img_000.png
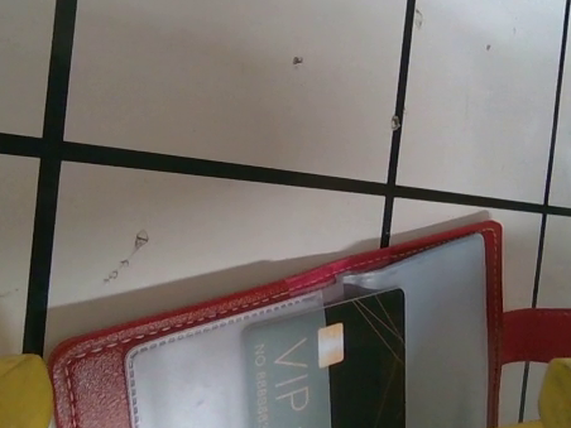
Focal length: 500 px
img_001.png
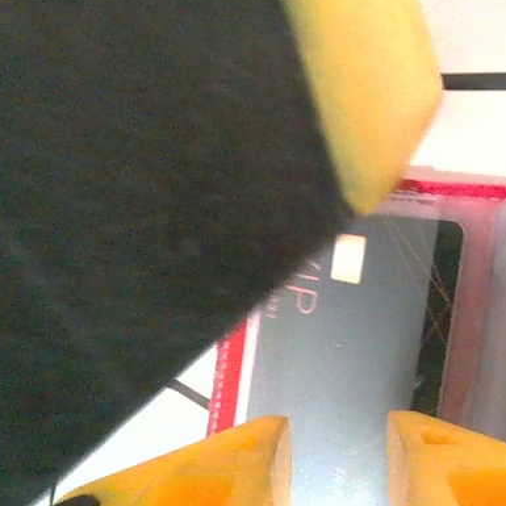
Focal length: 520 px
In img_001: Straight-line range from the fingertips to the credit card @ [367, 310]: four centimetres.
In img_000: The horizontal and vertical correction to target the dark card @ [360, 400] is two centimetres to the right and four centimetres down.
